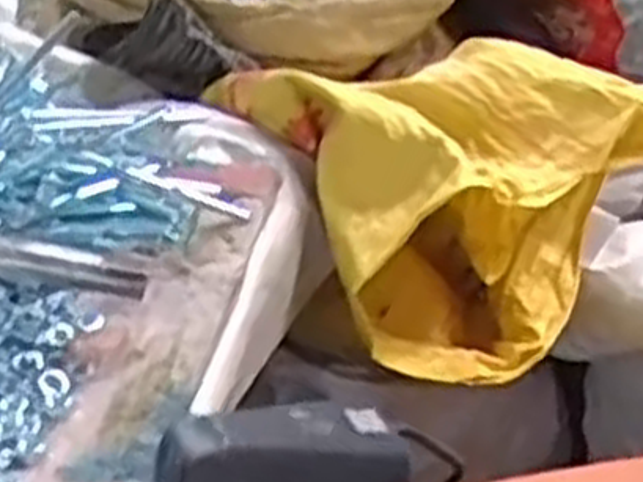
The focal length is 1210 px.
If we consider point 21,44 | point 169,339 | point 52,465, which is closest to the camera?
point 52,465

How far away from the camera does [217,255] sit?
0.636 metres

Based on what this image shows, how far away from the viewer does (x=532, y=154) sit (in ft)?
2.507

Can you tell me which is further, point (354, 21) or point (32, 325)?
point (354, 21)

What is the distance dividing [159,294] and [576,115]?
31.2 cm

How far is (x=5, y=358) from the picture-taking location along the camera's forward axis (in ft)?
1.872

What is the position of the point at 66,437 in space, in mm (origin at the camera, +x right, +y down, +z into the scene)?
(-110, 84, 533)

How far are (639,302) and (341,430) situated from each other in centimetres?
49.3

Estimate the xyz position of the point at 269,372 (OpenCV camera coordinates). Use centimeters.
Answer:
(-3.7, 9.4, 87.7)

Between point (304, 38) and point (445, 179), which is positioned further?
point (304, 38)

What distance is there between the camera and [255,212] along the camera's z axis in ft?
2.185

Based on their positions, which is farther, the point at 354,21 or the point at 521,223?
the point at 354,21

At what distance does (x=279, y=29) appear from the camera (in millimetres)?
817

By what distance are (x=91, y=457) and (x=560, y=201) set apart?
0.380 m

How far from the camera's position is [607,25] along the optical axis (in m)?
0.992

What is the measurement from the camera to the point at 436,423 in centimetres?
93.1

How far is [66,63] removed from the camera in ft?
2.674

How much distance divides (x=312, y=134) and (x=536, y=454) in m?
0.366

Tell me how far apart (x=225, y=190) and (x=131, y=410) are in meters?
0.176

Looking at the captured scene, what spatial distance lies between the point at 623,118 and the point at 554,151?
5.2 centimetres

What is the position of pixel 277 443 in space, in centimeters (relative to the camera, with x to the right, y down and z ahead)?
(-1.2, 5.6, 33.8)

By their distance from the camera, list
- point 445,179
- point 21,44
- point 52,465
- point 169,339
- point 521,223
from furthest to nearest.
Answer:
point 21,44, point 521,223, point 445,179, point 169,339, point 52,465

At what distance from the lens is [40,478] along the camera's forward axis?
0.511 meters
